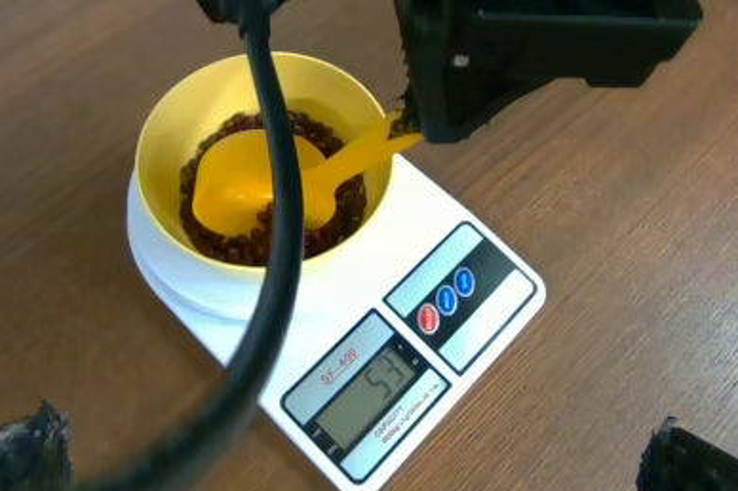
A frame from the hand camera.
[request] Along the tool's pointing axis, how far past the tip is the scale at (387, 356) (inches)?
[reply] 7.3 in
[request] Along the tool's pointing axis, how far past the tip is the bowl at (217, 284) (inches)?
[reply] 7.5 in
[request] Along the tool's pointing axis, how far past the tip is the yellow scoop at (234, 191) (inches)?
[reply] 7.6 in
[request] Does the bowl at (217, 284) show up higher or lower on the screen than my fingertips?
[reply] Higher
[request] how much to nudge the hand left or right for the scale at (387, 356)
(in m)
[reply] Right by 0.012 m
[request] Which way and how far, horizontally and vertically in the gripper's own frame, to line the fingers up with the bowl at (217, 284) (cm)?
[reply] Left by 7.1 cm, down by 8.2 cm
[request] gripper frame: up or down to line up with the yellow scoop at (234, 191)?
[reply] Down
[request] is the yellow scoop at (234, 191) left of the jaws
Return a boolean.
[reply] True
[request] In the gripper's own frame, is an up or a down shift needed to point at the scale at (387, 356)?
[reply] Down
